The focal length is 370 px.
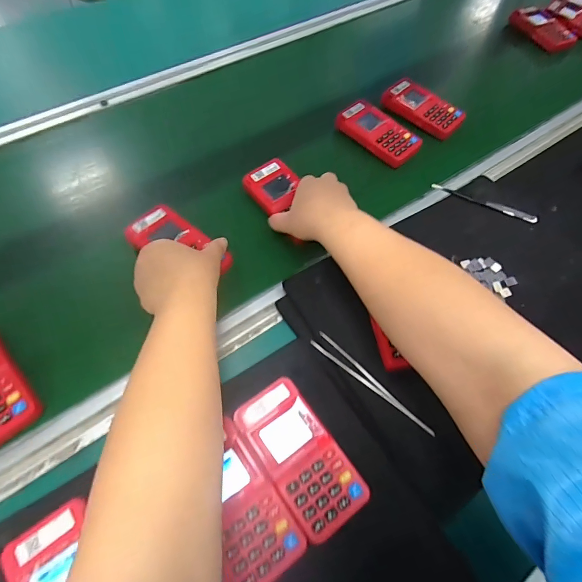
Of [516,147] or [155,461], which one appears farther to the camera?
[516,147]

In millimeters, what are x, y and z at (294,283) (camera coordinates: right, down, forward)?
(4, -8, 404)

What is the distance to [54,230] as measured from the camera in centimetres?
61.3

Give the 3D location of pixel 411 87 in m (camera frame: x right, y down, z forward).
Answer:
(0.189, -0.319, 0.571)

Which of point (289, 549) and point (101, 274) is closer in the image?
point (289, 549)

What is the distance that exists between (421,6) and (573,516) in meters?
2.309

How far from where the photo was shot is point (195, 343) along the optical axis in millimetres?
274

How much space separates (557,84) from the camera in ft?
2.356

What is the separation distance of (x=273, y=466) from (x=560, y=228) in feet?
1.436

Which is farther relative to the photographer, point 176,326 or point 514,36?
point 514,36

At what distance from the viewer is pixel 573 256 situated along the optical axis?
16.80 inches

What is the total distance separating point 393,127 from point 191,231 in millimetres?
327

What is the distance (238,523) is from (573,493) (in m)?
0.223

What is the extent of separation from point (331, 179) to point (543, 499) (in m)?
0.358

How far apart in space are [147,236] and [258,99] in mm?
900

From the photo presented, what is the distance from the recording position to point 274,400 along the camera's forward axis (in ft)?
1.079

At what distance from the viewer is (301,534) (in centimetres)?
28.2

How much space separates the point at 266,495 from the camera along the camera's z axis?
0.294 meters

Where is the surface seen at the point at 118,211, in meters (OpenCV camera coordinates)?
(-0.317, -0.145, 0.670)

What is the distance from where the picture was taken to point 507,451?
196 millimetres

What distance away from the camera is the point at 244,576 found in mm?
267

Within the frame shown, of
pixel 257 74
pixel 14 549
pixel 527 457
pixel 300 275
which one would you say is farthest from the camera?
pixel 257 74

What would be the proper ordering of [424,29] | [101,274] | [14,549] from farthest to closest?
[424,29], [101,274], [14,549]
